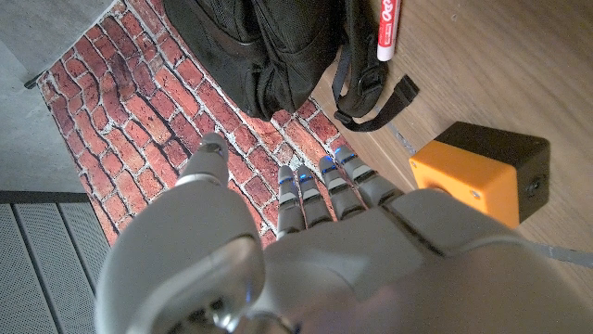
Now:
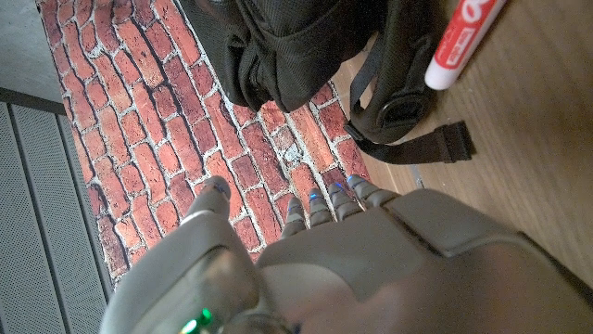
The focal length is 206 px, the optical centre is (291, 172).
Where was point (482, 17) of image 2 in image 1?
[392, 17]
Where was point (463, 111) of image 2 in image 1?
[404, 69]
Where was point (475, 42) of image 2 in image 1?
[394, 29]
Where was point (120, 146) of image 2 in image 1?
[140, 202]
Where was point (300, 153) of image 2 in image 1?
[301, 161]
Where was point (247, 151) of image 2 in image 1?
[256, 172]
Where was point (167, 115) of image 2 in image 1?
[179, 163]
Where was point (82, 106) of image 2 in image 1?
[99, 177]
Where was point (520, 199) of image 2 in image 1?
[447, 102]
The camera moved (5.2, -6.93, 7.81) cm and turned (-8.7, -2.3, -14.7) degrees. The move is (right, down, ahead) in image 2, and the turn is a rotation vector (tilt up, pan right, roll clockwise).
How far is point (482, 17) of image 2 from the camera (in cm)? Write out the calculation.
Same point in image 1: (392, 17)
Lens distortion: small, but non-square pixels can throw off triangulation
Depth ≈ 9.4 cm
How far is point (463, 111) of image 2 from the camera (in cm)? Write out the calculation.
Same point in image 1: (404, 69)
Lens distortion: small, but non-square pixels can throw off triangulation
Depth ≈ 14.2 cm
